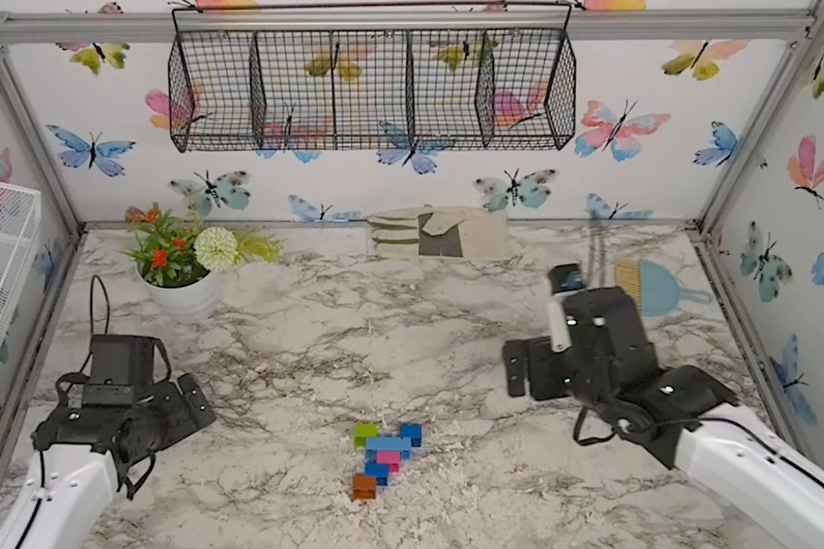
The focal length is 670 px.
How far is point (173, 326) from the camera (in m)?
1.09
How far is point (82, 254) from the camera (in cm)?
120.5
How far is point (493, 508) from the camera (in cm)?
90.2
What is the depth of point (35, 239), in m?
0.79
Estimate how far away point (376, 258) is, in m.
1.19
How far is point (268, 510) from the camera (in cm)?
90.0
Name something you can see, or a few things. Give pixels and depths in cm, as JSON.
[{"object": "folded beige cloth", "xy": [452, 232], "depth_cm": 122.2}, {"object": "potted flower plant", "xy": [179, 263], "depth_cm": 97.9}]
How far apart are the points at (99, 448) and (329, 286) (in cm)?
63.0
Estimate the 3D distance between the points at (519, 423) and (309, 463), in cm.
31.1
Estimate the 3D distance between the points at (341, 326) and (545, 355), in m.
0.43
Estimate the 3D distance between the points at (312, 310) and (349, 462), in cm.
27.7
